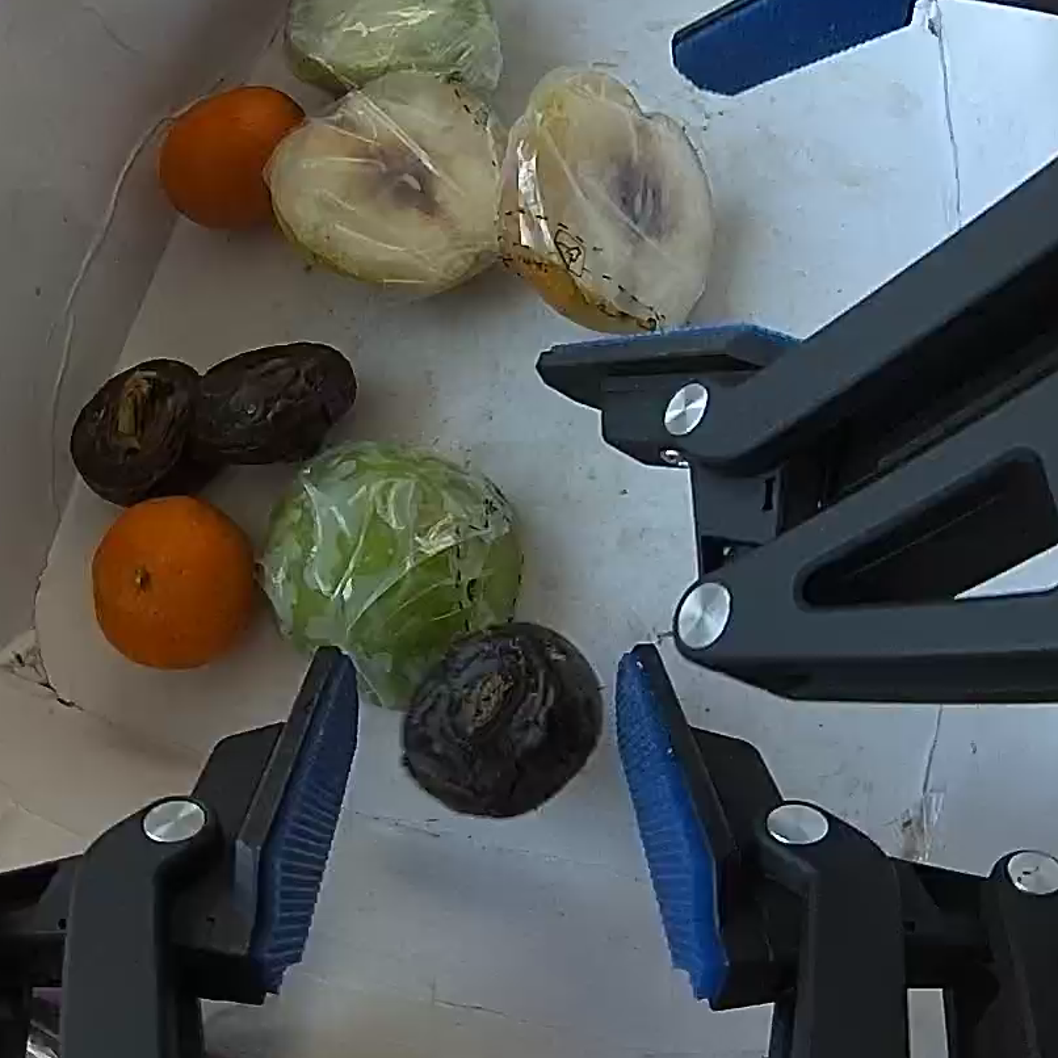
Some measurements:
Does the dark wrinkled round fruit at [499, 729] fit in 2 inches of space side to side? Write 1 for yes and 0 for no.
1
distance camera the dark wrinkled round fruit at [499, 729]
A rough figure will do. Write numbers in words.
Four inches.
